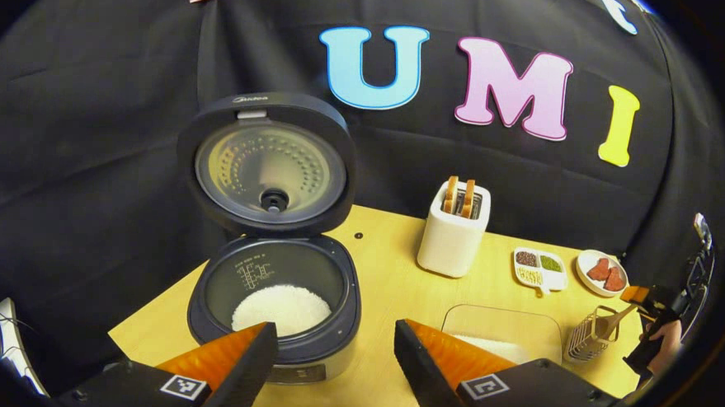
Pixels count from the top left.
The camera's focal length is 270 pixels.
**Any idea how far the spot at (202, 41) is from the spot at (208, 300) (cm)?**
about 104.1 centimeters

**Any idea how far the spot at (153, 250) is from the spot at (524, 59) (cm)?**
about 137.7 centimeters

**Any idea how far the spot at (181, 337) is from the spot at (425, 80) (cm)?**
about 90.8 centimeters

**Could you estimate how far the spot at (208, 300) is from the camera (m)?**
about 0.281 meters

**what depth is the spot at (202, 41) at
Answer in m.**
about 0.691 meters

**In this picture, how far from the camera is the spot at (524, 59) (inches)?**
about 20.4 inches

